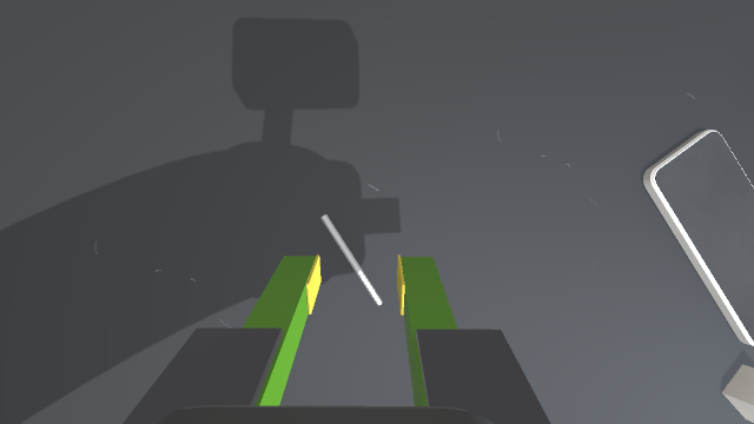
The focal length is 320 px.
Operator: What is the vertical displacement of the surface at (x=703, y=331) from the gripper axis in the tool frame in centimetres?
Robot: down: 8.4 cm
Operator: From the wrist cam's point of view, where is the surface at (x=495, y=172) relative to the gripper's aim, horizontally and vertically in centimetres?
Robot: right: 8.5 cm; up: 2.3 cm
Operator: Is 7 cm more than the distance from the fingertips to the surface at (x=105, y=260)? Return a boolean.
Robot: false
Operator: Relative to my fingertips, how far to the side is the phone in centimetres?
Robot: right: 23.7 cm
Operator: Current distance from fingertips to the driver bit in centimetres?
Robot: 5.1 cm
